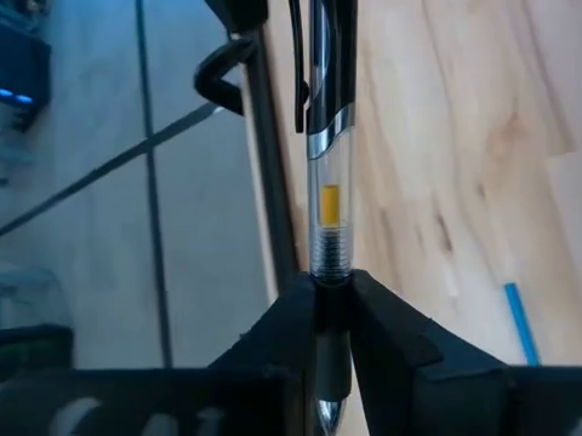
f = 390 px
**Find the depth of the spot at pixel x=538, y=207. Measure in metres.**
0.28

**Which one is less deep in the scene, the spot at pixel x=284, y=327 or the spot at pixel x=117, y=346?**
spot at pixel x=284, y=327

**Could you estimate how far the spot at pixel x=172, y=114 is from the camera? Measure in metres.**
2.03

